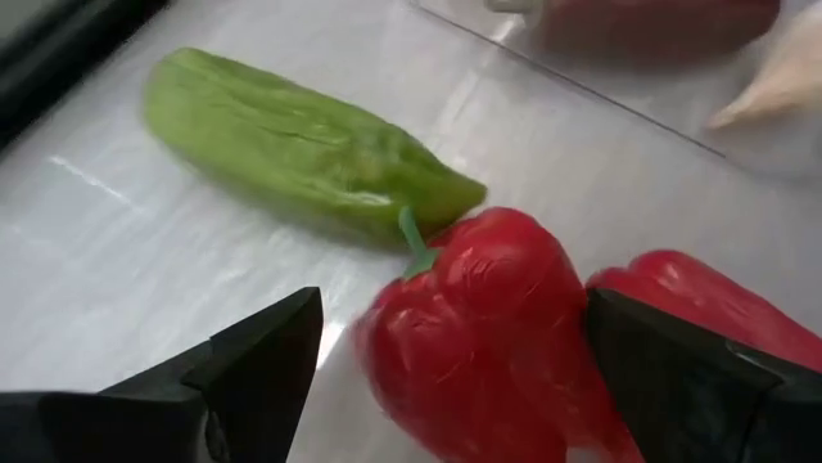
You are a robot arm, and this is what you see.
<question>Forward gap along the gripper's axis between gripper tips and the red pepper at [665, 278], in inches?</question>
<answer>0.6 in.</answer>
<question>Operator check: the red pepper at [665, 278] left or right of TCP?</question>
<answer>Right.</answer>
